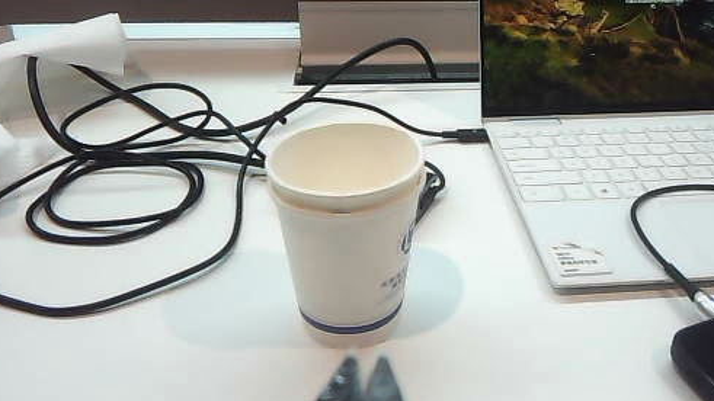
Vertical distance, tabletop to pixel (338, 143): 87 millimetres
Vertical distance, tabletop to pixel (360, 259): 57 millimetres
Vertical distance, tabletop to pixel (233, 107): 0 millimetres
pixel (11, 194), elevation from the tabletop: 0 millimetres
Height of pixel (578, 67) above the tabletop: 46 millimetres
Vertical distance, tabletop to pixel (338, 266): 54 millimetres
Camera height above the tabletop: 244 millimetres
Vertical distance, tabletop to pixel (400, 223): 71 millimetres
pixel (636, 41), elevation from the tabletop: 65 millimetres
